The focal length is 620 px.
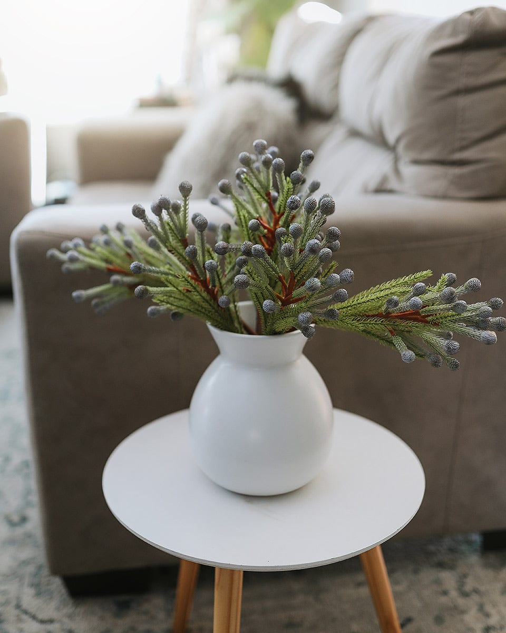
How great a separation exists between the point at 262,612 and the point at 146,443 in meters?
0.41

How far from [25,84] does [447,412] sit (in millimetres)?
3562

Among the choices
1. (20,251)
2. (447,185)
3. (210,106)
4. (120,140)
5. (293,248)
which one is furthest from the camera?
(120,140)

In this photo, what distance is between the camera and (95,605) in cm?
104

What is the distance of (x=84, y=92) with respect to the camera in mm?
3855

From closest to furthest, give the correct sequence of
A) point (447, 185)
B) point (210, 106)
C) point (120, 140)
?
point (447, 185)
point (210, 106)
point (120, 140)

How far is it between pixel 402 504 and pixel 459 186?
57cm

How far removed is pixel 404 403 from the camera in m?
1.03

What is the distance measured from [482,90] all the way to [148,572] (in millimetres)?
965

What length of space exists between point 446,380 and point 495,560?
0.39m

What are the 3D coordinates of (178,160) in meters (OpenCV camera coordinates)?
(-0.22, -0.46, 1.84)

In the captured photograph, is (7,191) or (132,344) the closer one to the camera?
(132,344)

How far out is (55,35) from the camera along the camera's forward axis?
3707mm

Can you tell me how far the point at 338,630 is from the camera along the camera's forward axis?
0.99 m

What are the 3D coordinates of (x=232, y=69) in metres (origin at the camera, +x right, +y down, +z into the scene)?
(-0.09, -1.07, 2.71)

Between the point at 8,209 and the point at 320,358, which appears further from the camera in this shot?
the point at 8,209

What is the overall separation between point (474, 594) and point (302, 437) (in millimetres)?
606

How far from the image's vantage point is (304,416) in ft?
2.24

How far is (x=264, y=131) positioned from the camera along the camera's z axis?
1.61 m

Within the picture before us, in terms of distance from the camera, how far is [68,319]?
0.91 meters

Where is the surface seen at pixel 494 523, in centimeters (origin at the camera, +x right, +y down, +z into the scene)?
(44, 37, 113)

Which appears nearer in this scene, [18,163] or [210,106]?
[210,106]

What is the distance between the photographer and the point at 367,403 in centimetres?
103
